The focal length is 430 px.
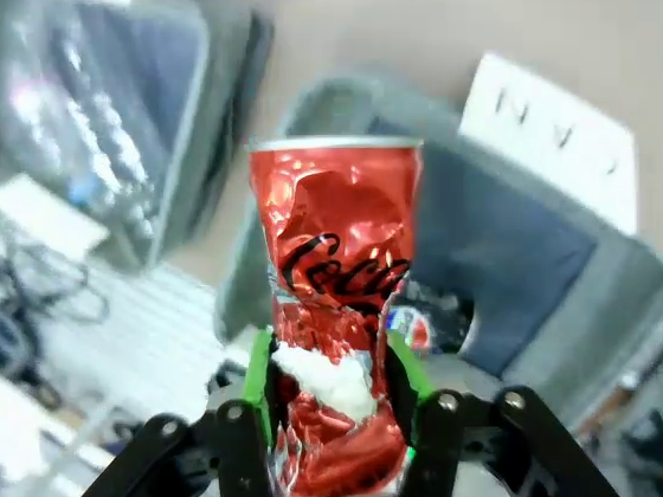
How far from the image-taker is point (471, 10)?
27.4 centimetres

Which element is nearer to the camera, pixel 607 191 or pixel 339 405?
pixel 339 405

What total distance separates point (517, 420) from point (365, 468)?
50 millimetres

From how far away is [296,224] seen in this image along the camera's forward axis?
10.6cm

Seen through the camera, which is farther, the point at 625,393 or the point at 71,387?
the point at 625,393

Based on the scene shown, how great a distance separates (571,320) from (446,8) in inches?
10.51

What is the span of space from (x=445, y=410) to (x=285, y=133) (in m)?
0.185

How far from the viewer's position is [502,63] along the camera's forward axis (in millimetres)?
261

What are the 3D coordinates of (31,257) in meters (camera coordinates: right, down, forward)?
(-0.523, 0.014, 0.630)

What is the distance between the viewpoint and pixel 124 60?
33.6 cm

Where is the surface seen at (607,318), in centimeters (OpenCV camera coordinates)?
(21.7, 5.4, 28.8)

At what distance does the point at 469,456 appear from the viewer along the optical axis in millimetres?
101

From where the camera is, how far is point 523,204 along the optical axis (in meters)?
0.312

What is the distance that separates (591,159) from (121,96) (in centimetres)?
38.2

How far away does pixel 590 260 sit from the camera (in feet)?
1.026

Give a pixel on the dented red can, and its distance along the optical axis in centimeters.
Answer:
[332,320], 11.5 centimeters

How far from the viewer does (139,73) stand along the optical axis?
339 mm

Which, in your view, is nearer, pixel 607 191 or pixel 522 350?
pixel 607 191
